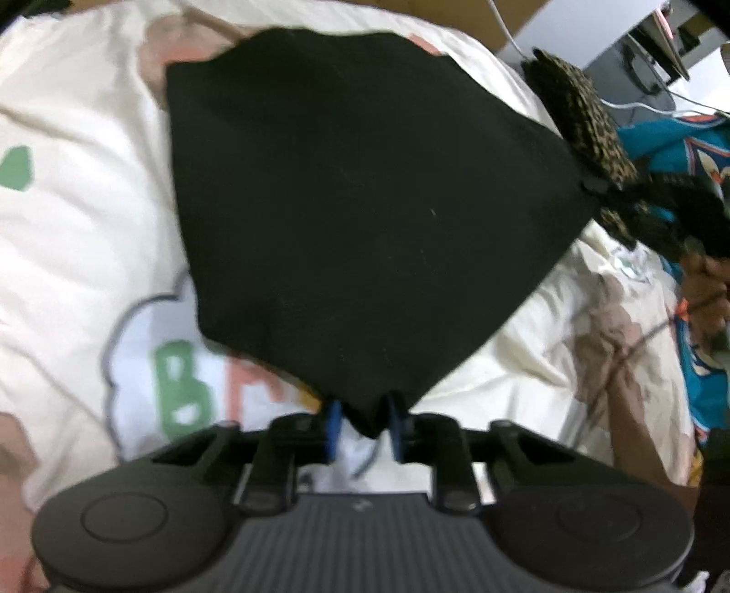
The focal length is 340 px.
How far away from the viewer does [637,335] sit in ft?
0.94

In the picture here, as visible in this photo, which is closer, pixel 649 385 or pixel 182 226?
pixel 182 226

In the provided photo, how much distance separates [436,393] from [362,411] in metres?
0.06

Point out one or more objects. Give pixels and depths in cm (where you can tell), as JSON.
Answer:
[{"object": "black garment", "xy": [356, 219], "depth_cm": 17.9}, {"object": "bedsheet", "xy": [68, 282]}]

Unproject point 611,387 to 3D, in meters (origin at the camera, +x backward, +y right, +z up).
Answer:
(-0.247, 0.228, -0.062)

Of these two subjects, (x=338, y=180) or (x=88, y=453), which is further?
(x=338, y=180)

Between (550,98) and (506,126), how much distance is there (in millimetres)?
236

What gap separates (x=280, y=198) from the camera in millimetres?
164

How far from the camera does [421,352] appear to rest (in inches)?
7.10

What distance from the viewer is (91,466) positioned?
0.11 meters

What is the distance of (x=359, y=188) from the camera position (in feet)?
0.60

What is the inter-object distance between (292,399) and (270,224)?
0.09 m

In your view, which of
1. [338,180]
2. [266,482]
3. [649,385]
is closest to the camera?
[266,482]

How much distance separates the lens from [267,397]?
15.7cm

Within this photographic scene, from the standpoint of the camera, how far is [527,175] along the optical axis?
0.813 ft

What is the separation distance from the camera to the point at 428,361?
7.15 inches

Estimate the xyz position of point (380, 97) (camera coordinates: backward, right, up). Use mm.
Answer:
(-199, 12, 154)

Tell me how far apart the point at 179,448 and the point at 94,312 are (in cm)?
11.1
